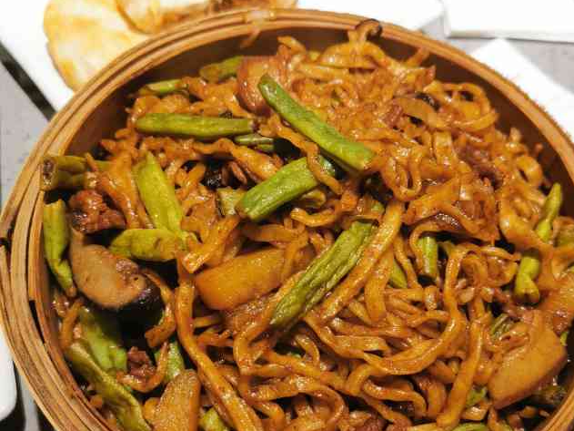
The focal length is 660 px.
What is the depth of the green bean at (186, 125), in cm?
28.2
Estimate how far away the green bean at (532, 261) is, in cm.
28.4
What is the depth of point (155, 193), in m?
0.26
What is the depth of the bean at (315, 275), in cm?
24.9
